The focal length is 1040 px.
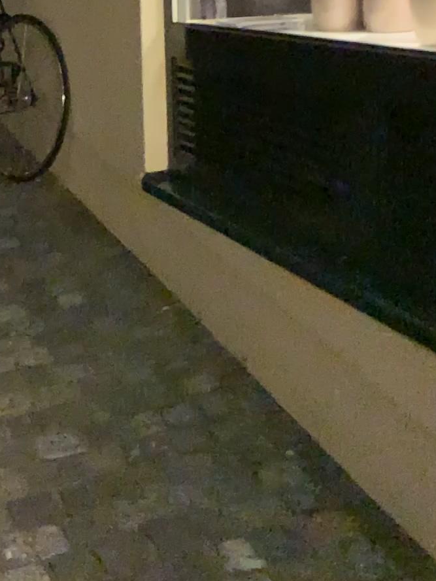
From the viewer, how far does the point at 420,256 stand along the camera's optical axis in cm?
202

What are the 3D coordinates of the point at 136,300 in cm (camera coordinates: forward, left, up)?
(305, 24, -3)

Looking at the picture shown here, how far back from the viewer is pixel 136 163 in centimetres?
328

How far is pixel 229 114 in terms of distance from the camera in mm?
2728

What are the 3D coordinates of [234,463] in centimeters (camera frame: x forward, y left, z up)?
(231, -3, -37)

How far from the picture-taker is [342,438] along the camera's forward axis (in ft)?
7.43

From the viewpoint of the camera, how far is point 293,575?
6.48 ft

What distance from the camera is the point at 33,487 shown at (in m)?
2.22

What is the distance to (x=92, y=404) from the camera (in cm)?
254

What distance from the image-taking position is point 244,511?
2.15m

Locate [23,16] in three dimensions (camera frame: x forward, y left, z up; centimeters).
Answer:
(419, 81, 114)

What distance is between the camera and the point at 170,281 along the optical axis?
3.07 m
